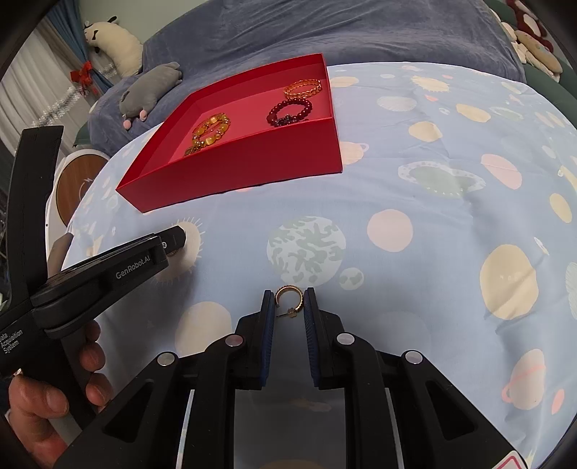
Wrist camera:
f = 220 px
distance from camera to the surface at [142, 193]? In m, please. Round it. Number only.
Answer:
0.20
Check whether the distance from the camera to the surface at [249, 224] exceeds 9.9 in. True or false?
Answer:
false
